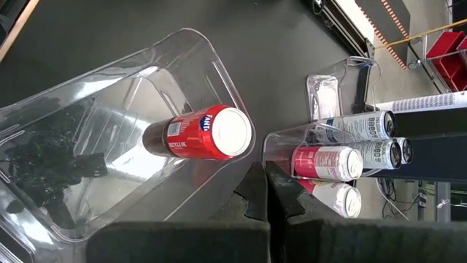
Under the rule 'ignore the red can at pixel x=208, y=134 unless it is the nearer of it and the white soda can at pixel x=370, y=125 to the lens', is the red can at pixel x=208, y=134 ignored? no
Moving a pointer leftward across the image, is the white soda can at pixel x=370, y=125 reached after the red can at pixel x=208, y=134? no
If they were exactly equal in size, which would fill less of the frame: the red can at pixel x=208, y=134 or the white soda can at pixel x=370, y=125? the white soda can
